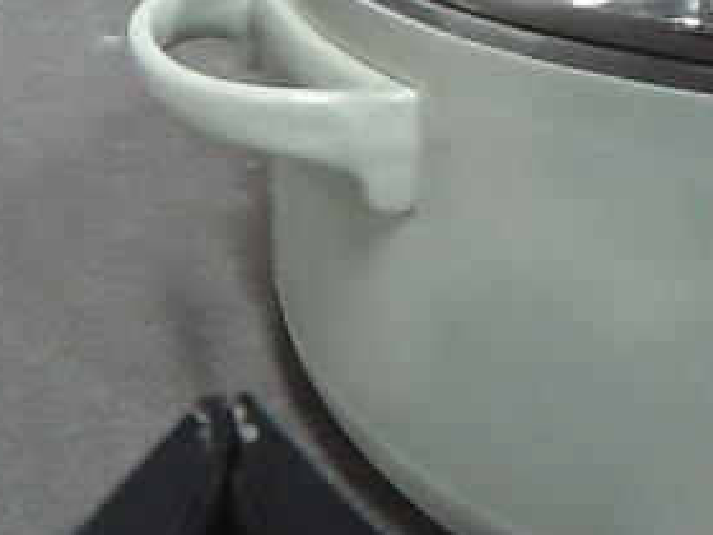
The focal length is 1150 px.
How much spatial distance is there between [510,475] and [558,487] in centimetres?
1.1

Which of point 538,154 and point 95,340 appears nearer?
point 538,154

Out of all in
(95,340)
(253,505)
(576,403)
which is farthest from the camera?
(95,340)

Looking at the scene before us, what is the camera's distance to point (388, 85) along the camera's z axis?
0.201 metres

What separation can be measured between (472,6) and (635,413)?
0.252ft

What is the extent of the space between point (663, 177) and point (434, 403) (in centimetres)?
8.1

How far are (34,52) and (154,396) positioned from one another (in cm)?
24.6

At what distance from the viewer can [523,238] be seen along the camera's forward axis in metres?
0.202

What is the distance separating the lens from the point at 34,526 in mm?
287

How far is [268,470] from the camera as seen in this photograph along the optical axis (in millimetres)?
111

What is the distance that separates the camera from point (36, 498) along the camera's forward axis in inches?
11.56

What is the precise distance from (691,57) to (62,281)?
24.6 centimetres

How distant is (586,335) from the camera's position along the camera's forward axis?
0.206 meters

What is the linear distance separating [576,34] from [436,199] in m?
0.044

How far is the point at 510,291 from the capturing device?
0.210m

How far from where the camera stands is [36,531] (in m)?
0.285

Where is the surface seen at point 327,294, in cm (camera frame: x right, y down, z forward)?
(-0.7, 0.6, 26.3)

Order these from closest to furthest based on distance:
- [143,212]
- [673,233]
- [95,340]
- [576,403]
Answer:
[673,233] < [576,403] < [95,340] < [143,212]

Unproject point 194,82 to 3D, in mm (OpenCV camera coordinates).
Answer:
(-29, -33, 202)

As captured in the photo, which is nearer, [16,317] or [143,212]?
[16,317]

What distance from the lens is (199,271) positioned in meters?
0.369

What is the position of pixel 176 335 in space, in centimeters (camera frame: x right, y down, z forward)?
(-5.4, 2.0, 34.4)

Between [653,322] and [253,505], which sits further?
[653,322]
